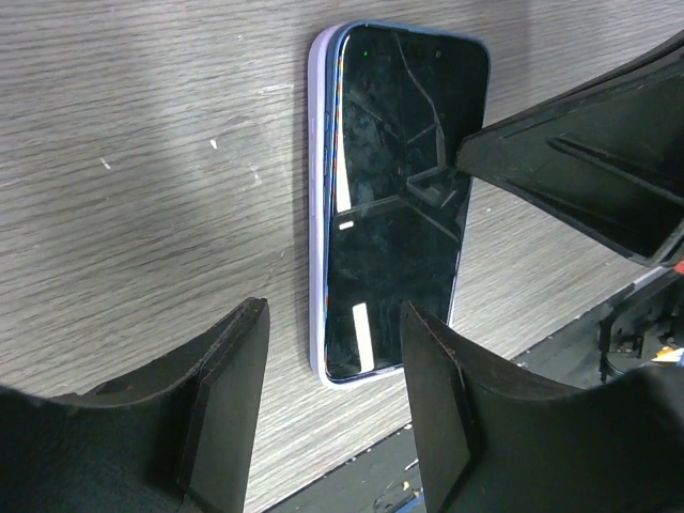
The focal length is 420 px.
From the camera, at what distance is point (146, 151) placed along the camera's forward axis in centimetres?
13.5

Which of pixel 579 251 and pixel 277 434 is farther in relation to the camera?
pixel 579 251

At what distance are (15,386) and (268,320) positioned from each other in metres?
0.08

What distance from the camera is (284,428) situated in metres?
0.20

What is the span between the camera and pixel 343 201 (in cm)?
16.3

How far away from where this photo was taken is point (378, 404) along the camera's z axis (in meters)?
0.22

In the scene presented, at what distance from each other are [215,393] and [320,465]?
0.15 meters

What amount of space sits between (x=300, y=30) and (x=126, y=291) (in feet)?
0.36

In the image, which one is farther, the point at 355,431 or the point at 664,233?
the point at 355,431

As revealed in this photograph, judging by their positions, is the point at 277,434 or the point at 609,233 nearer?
the point at 609,233

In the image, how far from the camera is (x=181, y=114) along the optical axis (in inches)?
5.40

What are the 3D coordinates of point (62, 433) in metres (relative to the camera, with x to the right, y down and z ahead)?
(-0.030, 0.018, 0.044)

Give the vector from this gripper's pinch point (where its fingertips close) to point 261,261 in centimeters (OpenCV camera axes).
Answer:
(-2.9, -1.7, 1.6)

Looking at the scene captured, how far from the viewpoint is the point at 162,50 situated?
0.425 feet

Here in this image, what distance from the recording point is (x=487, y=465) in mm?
65

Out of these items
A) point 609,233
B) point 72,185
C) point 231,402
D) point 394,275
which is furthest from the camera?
point 394,275

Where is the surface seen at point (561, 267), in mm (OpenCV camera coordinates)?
(141, 6, 268)

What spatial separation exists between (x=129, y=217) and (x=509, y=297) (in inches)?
8.14

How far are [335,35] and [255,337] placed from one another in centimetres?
10.4

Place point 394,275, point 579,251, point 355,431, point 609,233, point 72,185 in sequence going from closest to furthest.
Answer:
point 72,185 < point 609,233 < point 394,275 < point 355,431 < point 579,251

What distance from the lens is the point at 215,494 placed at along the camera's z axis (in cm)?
8.6

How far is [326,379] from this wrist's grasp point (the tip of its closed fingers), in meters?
0.05

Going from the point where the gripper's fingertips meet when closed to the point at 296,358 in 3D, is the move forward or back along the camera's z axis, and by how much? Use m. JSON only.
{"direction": "forward", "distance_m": 0.038}

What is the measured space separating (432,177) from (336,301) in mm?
66

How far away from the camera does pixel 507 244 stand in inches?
9.27

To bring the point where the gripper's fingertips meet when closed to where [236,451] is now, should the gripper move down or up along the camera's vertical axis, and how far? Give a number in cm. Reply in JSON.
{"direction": "down", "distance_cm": 3.0}

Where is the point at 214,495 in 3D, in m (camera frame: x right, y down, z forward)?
(-0.026, 0.049, 0.085)
